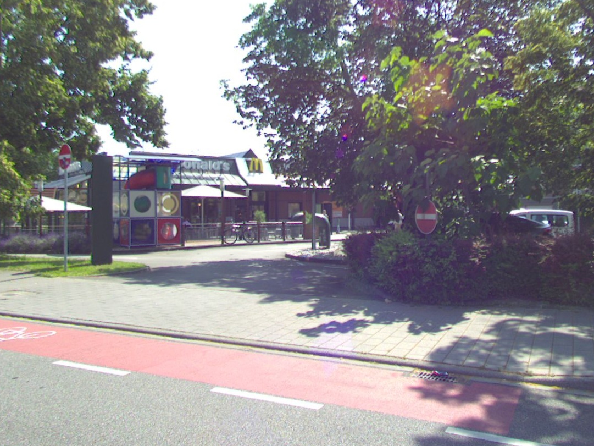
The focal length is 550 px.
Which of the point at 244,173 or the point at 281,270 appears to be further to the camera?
the point at 244,173

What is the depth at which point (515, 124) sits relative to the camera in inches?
433

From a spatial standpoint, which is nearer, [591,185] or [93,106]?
[591,185]

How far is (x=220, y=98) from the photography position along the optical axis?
17743 mm

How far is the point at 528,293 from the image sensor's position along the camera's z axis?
8.40 metres

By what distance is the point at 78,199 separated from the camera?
3922cm

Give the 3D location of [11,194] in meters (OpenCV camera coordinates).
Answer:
(-6.99, -0.68, 13.69)

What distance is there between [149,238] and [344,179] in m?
11.0

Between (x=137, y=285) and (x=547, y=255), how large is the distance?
7.61 m

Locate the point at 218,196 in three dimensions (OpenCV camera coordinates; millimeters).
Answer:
(-4535, -1522, 32247)

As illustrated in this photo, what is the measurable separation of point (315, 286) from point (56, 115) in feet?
33.7

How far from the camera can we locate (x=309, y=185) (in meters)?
17.9

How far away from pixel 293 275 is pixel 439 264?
20.0 feet

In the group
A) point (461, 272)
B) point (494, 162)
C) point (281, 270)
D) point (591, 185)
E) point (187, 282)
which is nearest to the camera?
point (461, 272)

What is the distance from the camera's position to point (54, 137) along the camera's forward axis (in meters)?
17.5

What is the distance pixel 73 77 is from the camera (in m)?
18.8

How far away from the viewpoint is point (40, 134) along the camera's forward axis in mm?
16310

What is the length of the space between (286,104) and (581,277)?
12.6 m

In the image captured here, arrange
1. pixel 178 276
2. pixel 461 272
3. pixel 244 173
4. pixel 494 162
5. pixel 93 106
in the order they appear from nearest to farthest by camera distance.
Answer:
pixel 461 272 < pixel 494 162 < pixel 178 276 < pixel 93 106 < pixel 244 173

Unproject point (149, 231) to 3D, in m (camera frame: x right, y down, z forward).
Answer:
(-6.60, 0.37, 24.97)

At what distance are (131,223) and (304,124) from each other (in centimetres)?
1049

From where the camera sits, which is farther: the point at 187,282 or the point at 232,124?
the point at 232,124

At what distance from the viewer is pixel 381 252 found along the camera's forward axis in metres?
9.02
